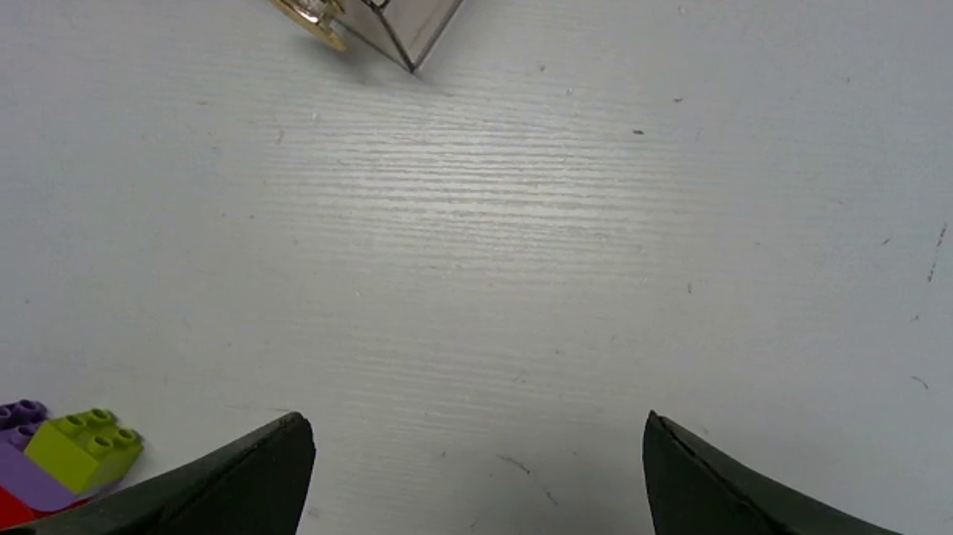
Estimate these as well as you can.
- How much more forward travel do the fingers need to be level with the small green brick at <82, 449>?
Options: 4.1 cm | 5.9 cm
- 5.9 cm
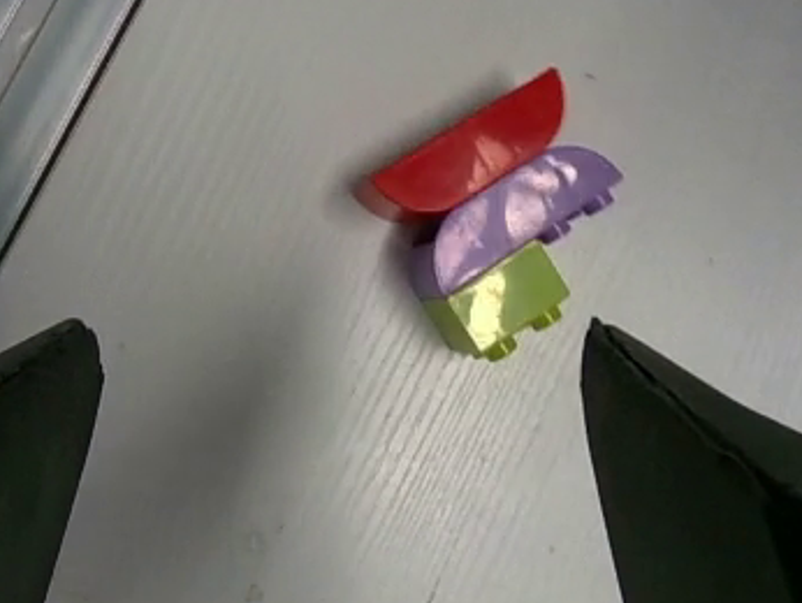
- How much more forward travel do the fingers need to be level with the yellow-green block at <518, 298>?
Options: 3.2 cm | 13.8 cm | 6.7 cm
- 6.7 cm
